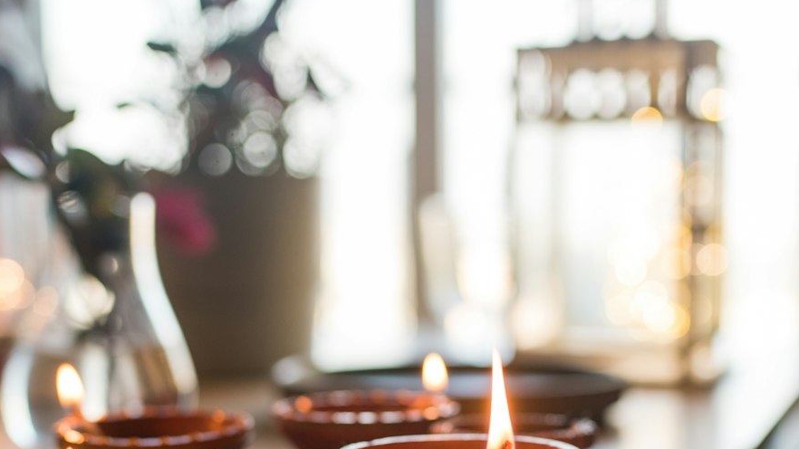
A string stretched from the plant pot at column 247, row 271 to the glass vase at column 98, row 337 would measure 9.5 inches.
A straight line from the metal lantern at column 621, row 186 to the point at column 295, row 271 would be 8.2 inches long.
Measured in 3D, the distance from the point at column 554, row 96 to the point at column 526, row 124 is 1.1 inches.
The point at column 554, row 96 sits 47.5 inches from the camera.
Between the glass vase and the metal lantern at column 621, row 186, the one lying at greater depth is the metal lantern.
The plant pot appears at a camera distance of 46.3 inches.
